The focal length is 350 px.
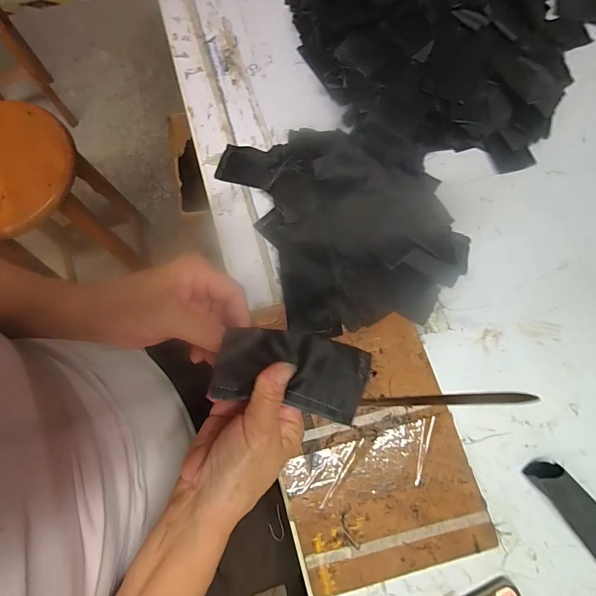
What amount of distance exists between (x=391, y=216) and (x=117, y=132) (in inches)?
53.18

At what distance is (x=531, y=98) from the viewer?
442 millimetres

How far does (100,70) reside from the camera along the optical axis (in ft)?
4.560

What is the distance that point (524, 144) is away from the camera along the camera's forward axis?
0.458m

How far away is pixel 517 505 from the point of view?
365 mm

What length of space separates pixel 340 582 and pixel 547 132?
1.758 feet

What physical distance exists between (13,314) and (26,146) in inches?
22.25

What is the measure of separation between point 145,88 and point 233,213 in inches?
52.10

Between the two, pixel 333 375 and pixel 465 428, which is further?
pixel 465 428

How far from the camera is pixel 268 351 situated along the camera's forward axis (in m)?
0.232

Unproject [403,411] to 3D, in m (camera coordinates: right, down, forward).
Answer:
(0.102, 0.115, 0.365)

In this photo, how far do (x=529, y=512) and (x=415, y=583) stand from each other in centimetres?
13.0

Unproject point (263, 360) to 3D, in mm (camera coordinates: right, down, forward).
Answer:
(-26, 43, 233)

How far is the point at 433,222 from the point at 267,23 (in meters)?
0.381

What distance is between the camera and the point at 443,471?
0.355 meters

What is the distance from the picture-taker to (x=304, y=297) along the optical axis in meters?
0.388

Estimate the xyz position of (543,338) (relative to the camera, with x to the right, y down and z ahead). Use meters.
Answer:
(0.261, 0.045, 0.414)

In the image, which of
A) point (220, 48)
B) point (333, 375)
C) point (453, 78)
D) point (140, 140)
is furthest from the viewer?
point (140, 140)

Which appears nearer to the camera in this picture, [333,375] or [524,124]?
[333,375]

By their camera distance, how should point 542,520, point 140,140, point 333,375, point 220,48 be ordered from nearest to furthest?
point 333,375 < point 542,520 < point 220,48 < point 140,140

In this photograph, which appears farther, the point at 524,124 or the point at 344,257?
the point at 524,124

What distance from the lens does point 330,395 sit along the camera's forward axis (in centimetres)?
25.6

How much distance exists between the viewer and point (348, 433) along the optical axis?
0.352 meters
